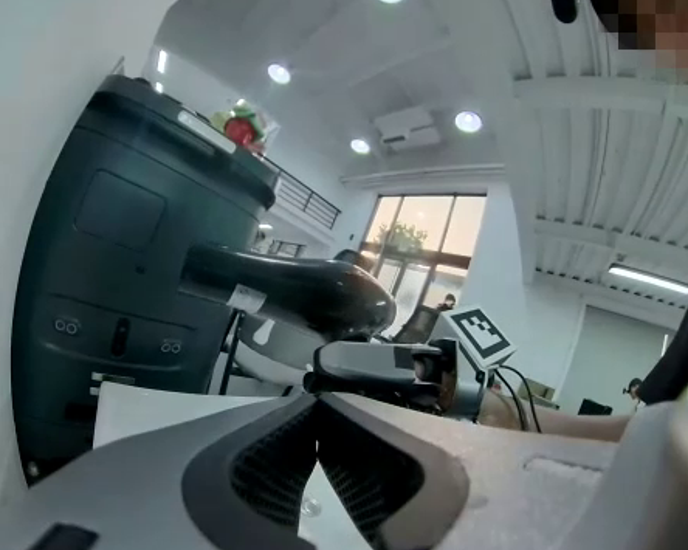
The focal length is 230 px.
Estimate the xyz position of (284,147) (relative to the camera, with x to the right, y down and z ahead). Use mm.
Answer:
(-1584, -3515, 5809)

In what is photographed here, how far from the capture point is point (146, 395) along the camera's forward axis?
0.33 metres

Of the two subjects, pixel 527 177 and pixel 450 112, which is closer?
pixel 527 177

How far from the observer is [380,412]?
8.6cm

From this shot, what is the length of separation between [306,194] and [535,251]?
18.613ft

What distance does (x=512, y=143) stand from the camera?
1.65m

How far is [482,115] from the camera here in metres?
3.85

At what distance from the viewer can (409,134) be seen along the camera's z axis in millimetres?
5060

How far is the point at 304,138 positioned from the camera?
600.9 cm

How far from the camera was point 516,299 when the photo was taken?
3967 mm

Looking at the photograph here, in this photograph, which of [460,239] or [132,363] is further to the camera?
[460,239]

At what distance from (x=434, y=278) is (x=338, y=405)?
573.4 cm

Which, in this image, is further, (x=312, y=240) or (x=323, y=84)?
(x=312, y=240)

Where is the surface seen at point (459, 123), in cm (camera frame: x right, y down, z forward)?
(243.3, -309.4, 412.6)

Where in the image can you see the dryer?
(287, 281)

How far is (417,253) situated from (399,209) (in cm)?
152.1

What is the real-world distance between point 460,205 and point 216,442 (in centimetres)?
641.4

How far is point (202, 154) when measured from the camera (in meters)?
0.43
